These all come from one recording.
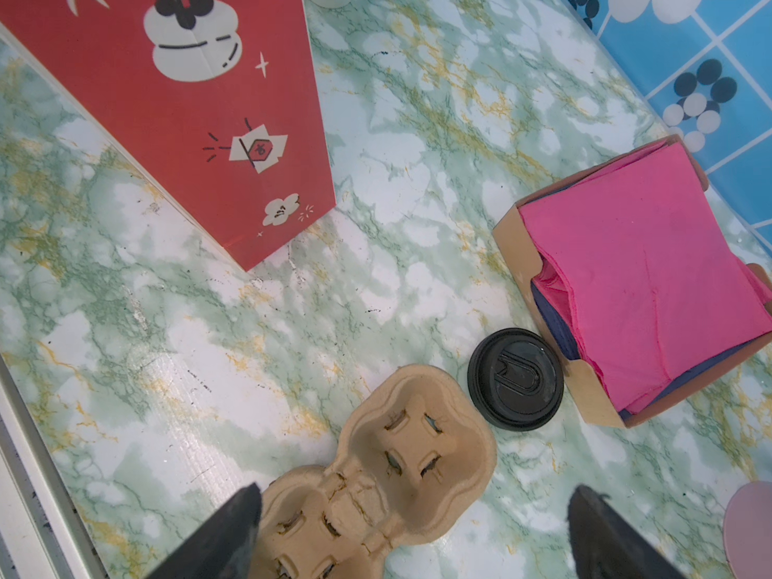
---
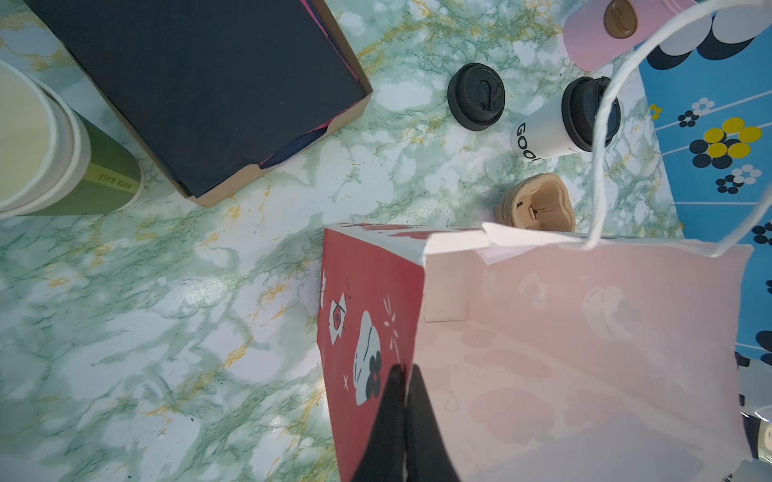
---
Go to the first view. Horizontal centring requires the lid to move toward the left.
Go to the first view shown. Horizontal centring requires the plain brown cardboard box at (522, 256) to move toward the left.
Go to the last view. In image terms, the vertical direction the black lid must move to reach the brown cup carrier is down.
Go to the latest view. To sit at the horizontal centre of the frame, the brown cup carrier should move left.
